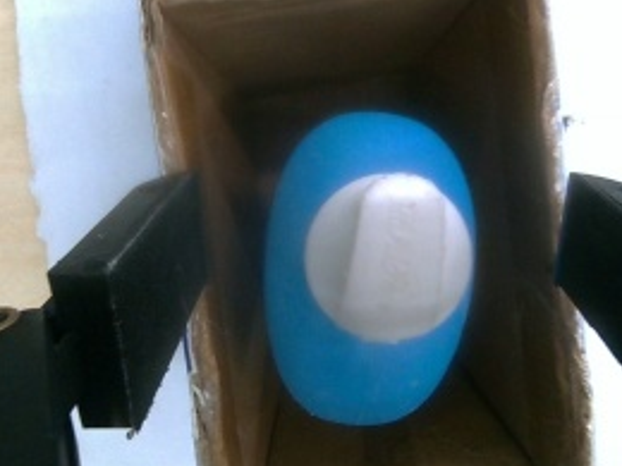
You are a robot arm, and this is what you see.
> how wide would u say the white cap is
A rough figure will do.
3 cm
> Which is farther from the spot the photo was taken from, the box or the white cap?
the box
